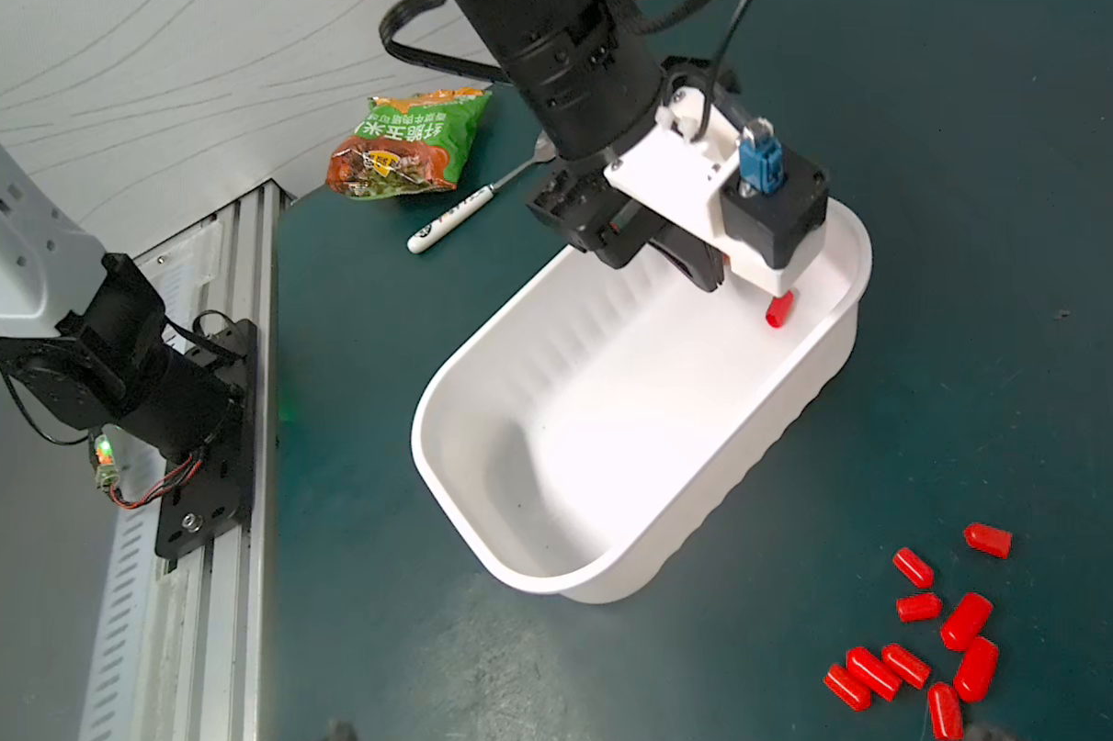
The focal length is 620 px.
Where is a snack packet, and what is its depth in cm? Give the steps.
Pixel: (405, 152)
Opposite edges: (334, 152), (473, 137)
Size in the image = sqrt((473 - 334)^2 + (152 - 137)^2) = 140 px
True size: about 12.3 cm
Distance from the camera = focal length * true size / size in the image = 620 * 12.3 / 140 = 54.5 cm
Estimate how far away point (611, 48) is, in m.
0.234
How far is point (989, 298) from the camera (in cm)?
36.1
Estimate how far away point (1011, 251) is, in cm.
37.4
